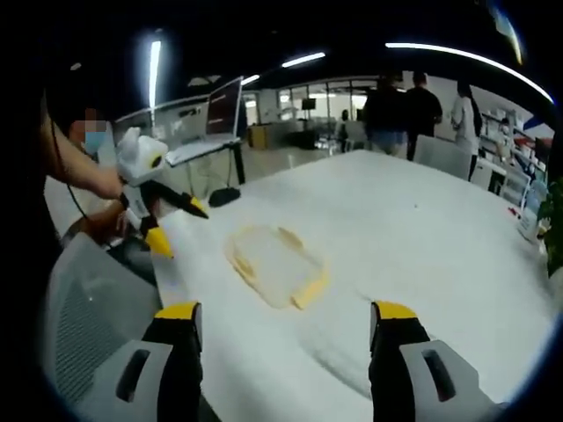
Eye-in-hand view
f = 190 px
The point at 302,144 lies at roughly 4.997 m from the camera.
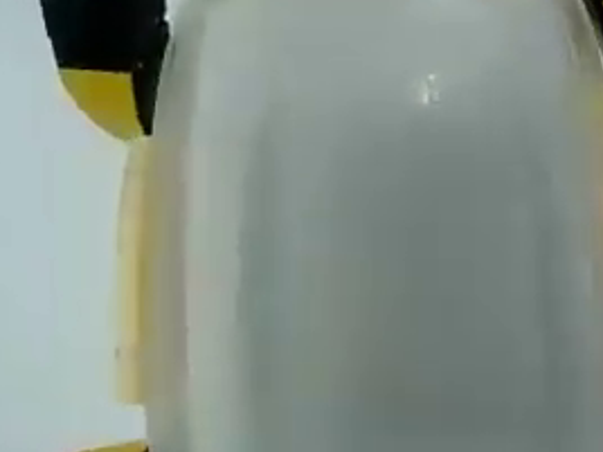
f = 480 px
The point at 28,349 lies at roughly 0.213 m from the camera.
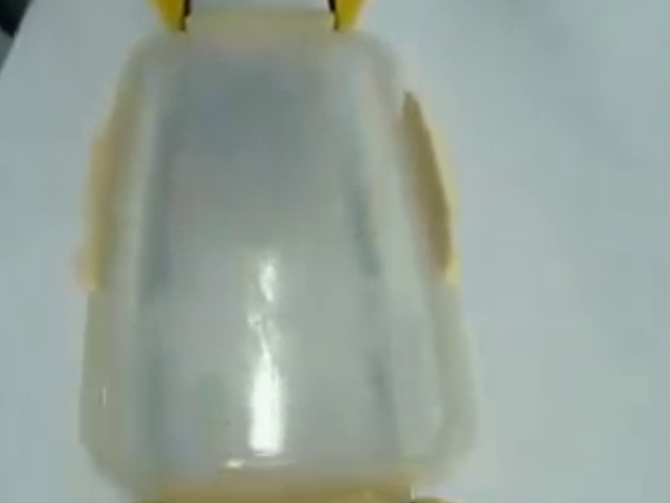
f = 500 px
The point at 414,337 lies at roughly 0.194 m from the camera.
